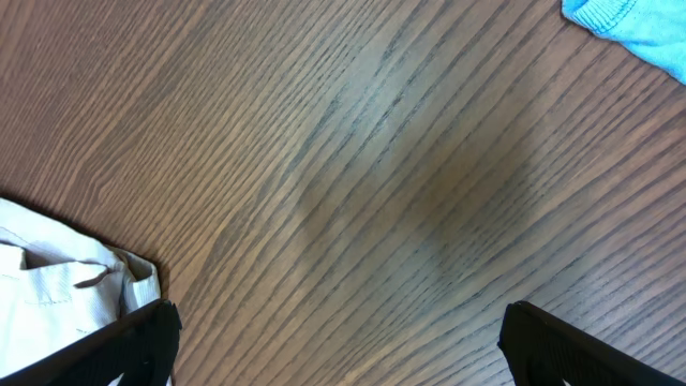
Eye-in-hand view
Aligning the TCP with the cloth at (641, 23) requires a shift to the right.
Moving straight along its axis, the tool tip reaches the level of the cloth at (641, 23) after 10.1 cm.
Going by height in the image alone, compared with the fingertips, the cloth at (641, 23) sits higher.
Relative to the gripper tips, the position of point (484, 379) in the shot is lower.
